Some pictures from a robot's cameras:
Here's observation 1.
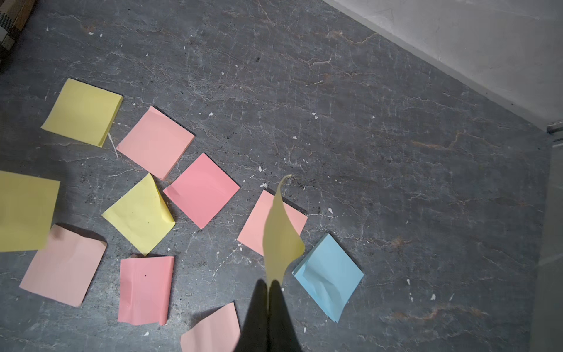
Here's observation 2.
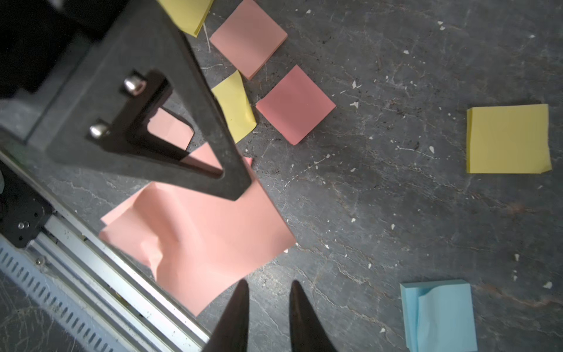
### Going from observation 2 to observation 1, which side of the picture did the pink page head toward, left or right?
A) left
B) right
A)

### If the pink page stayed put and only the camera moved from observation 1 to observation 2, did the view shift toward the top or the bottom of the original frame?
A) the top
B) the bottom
B)

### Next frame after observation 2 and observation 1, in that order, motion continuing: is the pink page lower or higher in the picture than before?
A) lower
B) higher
A)

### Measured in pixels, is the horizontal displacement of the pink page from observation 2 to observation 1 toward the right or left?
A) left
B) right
A)

